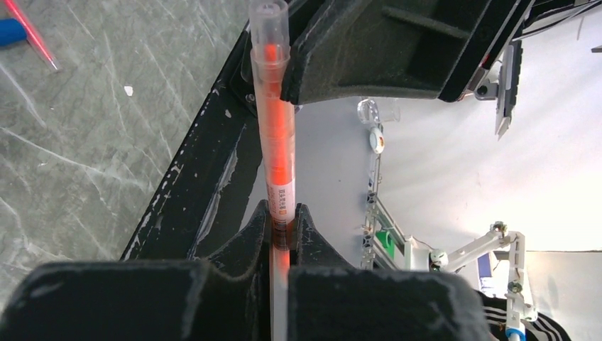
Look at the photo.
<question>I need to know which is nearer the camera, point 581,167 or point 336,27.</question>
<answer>point 336,27</answer>
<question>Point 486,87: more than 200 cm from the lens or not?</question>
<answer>no</answer>
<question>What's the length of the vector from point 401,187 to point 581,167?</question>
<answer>approximately 74.1 cm</answer>
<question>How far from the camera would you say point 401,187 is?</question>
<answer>approximately 166.9 cm</answer>
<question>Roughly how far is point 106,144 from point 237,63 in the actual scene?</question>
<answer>approximately 22.1 cm</answer>
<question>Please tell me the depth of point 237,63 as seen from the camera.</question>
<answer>approximately 42.9 cm</answer>
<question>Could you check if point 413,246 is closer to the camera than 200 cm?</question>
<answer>yes</answer>
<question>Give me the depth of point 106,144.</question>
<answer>approximately 27.0 cm</answer>
